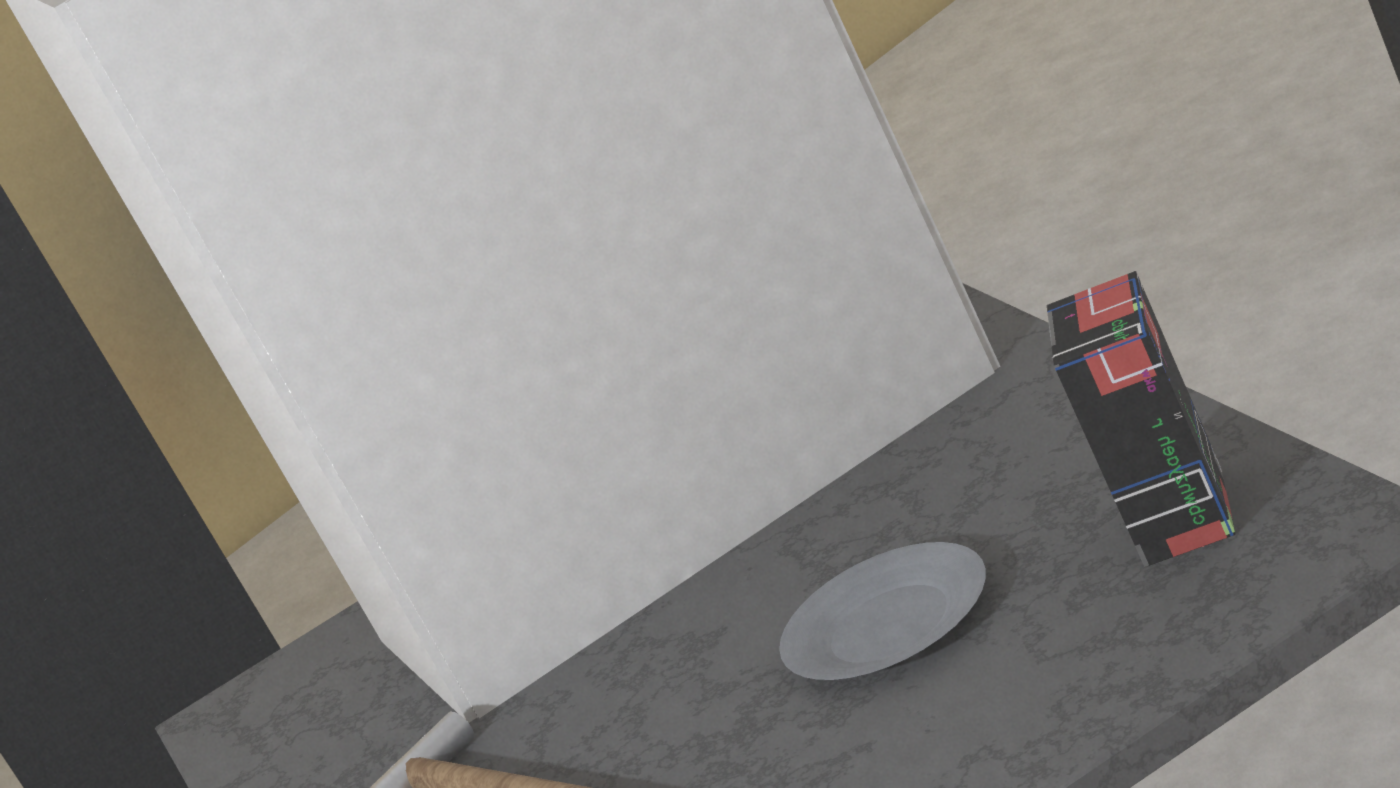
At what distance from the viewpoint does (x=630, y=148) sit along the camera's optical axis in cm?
215.4

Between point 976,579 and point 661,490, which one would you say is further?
point 661,490

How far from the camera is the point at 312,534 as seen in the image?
464.5cm

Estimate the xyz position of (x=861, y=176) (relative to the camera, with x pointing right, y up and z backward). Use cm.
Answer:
(12.4, 16.7, -223.7)

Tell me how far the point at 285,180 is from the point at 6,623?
1.65 meters

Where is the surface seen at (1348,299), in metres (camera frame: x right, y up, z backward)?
(0.847, 0.123, -3.800)

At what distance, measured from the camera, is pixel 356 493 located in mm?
2124

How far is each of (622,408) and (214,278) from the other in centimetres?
33.3

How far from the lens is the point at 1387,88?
4.31 meters

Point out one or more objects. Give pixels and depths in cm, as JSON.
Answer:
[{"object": "box", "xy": [1139, 419], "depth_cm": 191.9}]

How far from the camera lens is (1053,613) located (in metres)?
1.97

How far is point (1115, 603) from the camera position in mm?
1947

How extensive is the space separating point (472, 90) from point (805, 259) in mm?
304

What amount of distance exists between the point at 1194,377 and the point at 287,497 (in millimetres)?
1652

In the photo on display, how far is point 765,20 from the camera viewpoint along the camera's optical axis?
7.139 ft

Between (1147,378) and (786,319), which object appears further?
(786,319)

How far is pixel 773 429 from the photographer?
2254 mm

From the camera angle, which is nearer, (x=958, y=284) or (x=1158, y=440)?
(x=1158, y=440)
